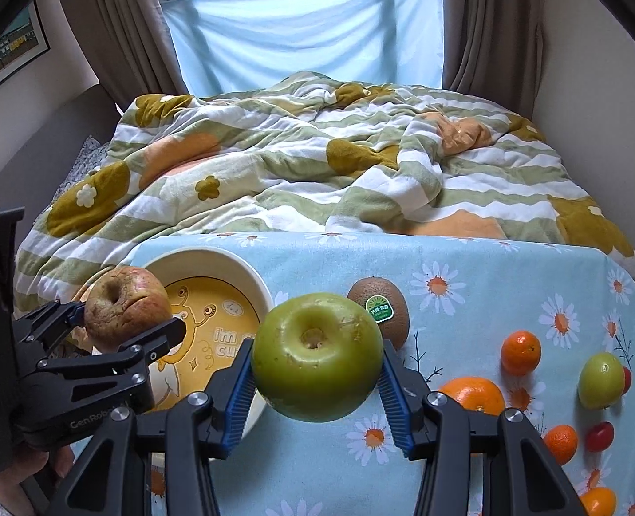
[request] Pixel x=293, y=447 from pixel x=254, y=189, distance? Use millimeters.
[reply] 553 millimetres
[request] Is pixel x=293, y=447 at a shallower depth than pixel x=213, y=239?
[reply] yes
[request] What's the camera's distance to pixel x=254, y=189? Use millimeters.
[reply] 613 millimetres
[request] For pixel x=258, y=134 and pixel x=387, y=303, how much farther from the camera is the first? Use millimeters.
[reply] 542 millimetres
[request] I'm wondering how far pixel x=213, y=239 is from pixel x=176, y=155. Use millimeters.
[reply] 535 millimetres
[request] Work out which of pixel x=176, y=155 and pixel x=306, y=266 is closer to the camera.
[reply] pixel x=306, y=266
